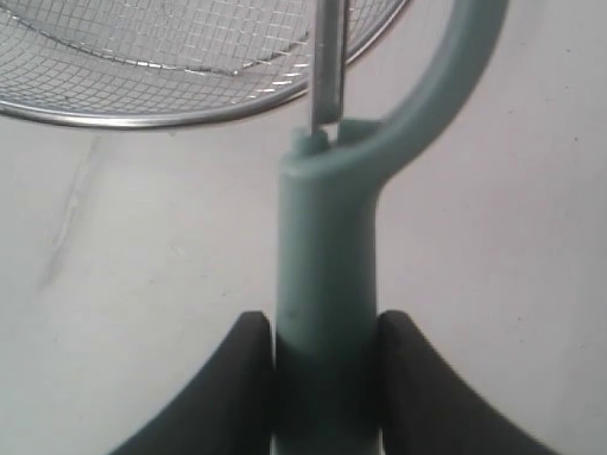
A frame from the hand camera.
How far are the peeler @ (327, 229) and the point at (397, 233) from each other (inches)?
Roughly 6.0 in in a straight line.
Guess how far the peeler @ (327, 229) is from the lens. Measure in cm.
Its depth is about 10.5 cm.
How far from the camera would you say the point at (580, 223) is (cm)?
23.7 cm or so.
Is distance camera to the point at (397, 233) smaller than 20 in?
yes
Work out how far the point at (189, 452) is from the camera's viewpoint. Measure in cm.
I'd say 7.4 cm.
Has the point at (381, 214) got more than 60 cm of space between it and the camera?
no
